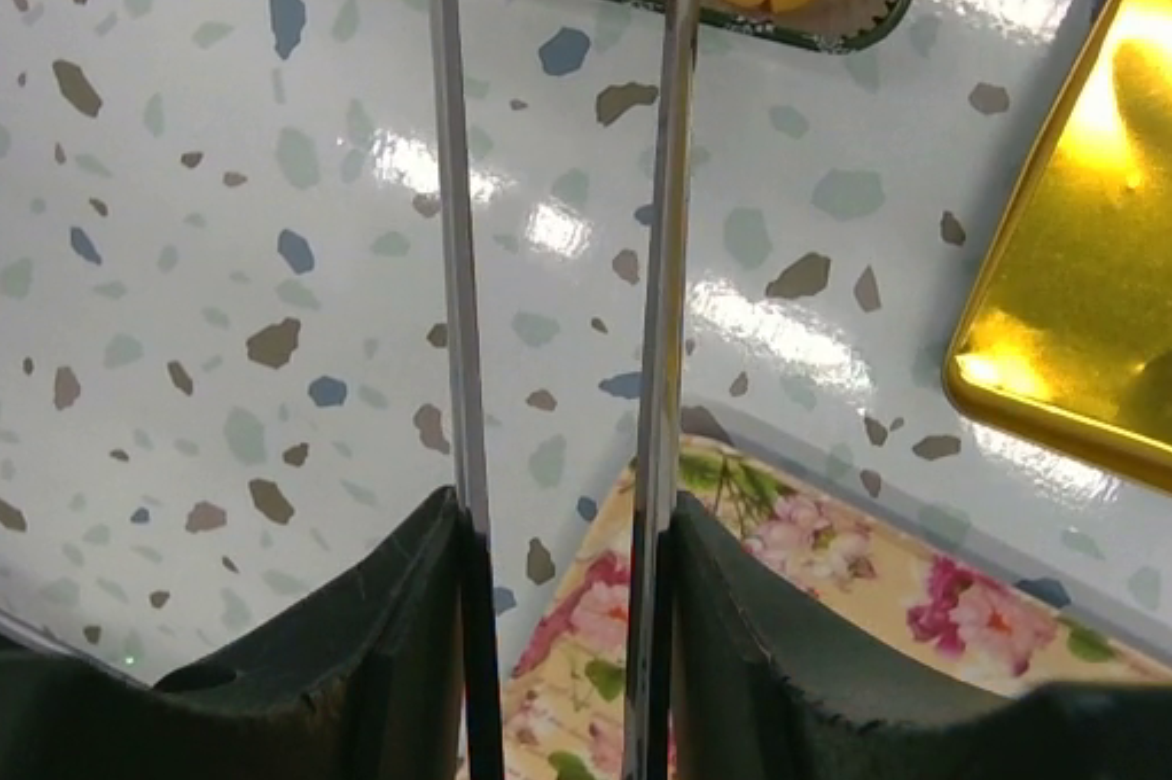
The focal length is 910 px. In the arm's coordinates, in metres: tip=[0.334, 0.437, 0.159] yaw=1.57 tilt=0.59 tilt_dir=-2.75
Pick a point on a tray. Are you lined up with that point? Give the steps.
Tray: at (1124, 329)
Going straight down, the gripper lands at: (685, 311)
Offset right in the image ≈ 0.123 m
Offset up in the image ≈ 0.003 m
Image right, in the arm's axes = (cos(yaw), sin(yaw)) = (cos(1.57), sin(1.57)) = (0.001, 1.000)
Image up, in the arm's axes = (-sin(yaw), cos(yaw)) = (-1.000, 0.001)
Move = offset right × image right + offset up × image up = 0.123 × (0.001, 1.000) + 0.003 × (-1.000, 0.001) = (-0.003, 0.123) m
Target = tip + move = (0.334, 0.437) + (-0.003, 0.123) = (0.331, 0.560) m
Distance to move = √((-0.003)² + 0.123²) = 0.123 m
Lined up (within 0.02 m)? 0.123 ≥ 0.02, so no
